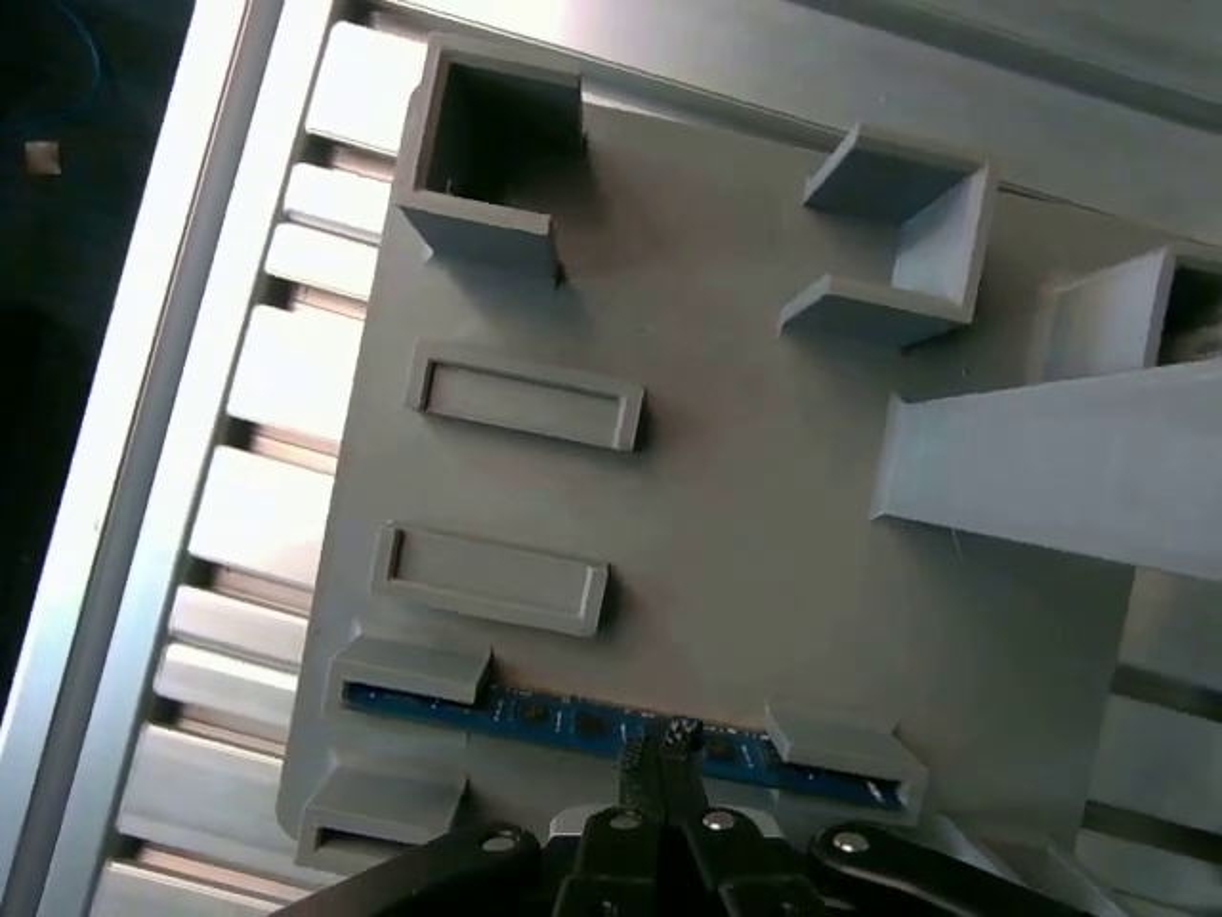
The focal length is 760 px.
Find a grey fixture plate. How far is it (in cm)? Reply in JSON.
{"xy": [760, 591], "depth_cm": 20.2}
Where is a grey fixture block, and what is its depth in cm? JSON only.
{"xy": [464, 383], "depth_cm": 19.0}
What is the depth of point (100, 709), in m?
0.20
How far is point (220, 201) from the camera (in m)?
0.20
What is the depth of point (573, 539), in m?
0.20
